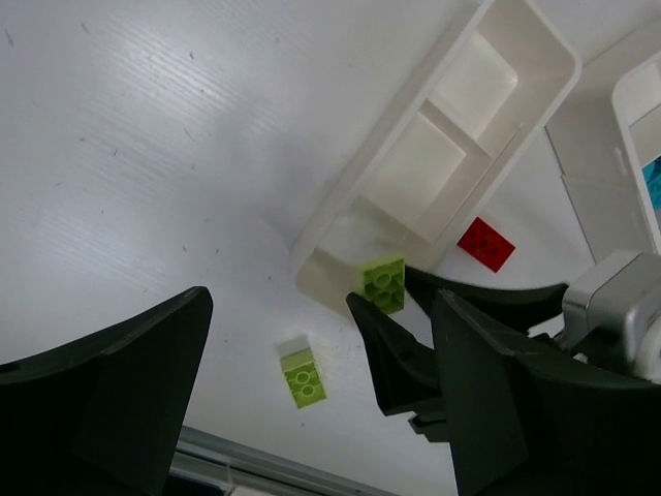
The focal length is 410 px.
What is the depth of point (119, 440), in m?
0.09
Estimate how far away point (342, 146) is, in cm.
34.1
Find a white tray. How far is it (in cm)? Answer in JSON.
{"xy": [446, 142], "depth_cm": 35.7}
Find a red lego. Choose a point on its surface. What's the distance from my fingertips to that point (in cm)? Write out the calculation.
Where the fingertips would meet: pixel (313, 297), depth ~ 14.9 cm
Red lego: pixel (482, 243), depth ~ 37.8 cm
Ahead = object depth - fingertip depth = 37.8 - 14.9 = 22.9 cm
Right of the fingertips ~ 14.8 cm
Down from the fingertips ~ -2.4 cm
Total distance = sqrt(ahead**2 + right**2 + down**2) = sqrt(22.9**2 + 14.8**2 + (-2.4)**2) = 27.4 cm
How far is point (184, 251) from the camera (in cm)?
34.0
